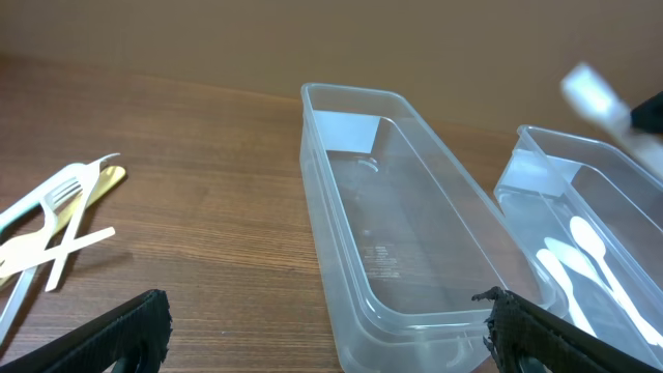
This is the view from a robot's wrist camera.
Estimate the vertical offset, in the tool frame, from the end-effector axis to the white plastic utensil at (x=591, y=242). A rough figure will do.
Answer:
down by 0.16 meters
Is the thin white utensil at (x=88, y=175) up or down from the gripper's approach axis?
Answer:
down
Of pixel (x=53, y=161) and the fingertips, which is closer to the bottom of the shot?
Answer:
the fingertips
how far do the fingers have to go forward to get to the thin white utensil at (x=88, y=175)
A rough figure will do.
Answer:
about 0.23 meters
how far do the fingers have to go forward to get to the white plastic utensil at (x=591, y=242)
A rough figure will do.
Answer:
about 0.26 meters
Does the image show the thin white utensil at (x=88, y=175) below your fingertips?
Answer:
no
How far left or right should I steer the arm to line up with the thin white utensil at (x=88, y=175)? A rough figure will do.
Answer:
left by 0.24 meters
